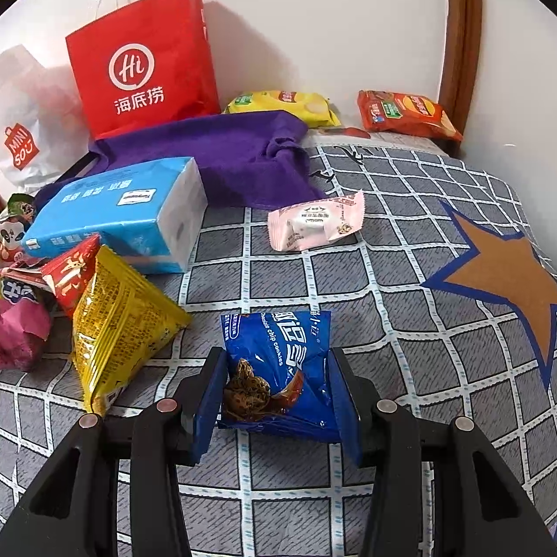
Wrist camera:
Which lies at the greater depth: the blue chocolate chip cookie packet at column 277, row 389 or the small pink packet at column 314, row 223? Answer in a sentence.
Of the blue chocolate chip cookie packet at column 277, row 389 and the small pink packet at column 314, row 223, the more remote from the camera is the small pink packet.
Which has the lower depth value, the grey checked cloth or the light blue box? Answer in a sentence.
Of the grey checked cloth and the light blue box, the one in front from the camera's view is the grey checked cloth.
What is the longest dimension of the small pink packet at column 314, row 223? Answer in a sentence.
Physically, the small pink packet at column 314, row 223 is about 2.8 inches in length.
